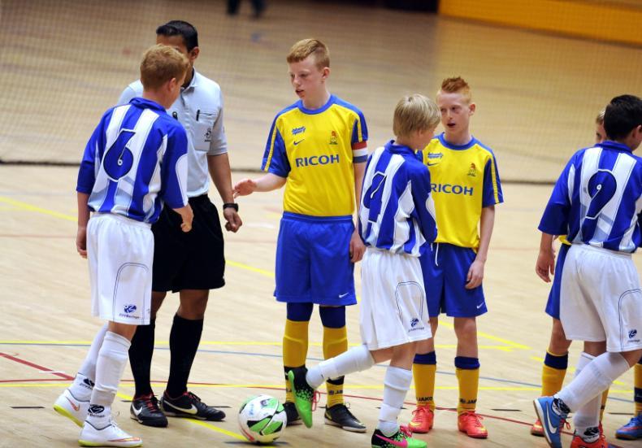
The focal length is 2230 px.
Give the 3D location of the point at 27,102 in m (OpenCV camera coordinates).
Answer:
(-5.02, -2.07, 38.16)

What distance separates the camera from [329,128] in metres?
11.8

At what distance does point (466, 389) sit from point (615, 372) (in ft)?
4.28

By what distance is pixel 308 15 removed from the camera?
79312 millimetres

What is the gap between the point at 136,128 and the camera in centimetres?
1028

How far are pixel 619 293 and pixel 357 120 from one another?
5.84 feet

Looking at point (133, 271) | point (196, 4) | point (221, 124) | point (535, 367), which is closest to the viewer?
point (133, 271)

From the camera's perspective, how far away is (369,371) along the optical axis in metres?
14.4

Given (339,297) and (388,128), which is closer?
(339,297)

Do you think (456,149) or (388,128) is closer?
(456,149)

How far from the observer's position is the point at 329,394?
12031 millimetres

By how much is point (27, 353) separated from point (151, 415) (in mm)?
2450

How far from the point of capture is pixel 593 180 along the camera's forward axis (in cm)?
1117

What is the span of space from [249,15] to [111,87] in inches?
1368

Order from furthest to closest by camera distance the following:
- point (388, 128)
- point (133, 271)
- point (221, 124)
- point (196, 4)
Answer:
1. point (196, 4)
2. point (388, 128)
3. point (221, 124)
4. point (133, 271)

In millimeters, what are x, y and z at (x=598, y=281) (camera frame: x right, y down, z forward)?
(1376, 286, 11070)

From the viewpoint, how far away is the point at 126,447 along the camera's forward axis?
1044 cm

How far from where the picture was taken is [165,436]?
11.1 meters

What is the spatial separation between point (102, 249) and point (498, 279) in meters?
10.7

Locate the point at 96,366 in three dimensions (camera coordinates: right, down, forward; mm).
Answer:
(-1061, 672, 10547)

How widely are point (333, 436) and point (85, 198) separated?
6.58 ft

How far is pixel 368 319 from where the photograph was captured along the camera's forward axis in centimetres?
1095

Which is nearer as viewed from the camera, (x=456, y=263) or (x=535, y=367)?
(x=456, y=263)
